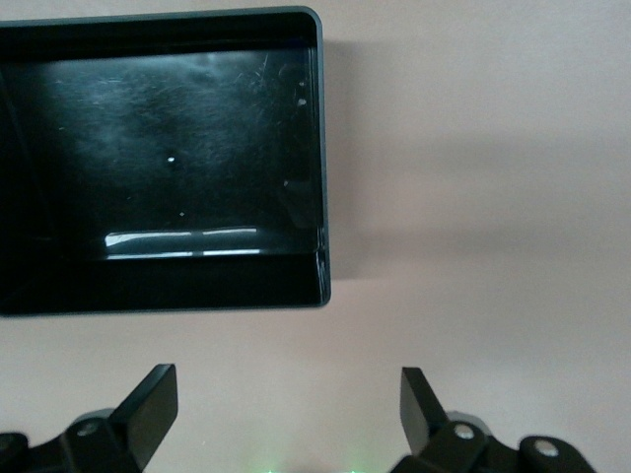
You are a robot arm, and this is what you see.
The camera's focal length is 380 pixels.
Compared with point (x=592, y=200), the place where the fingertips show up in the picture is lower.
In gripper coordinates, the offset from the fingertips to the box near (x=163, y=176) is 6.0 inches left, 3.8 inches up and 10.2 inches forward.
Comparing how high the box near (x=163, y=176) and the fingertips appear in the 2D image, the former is higher.
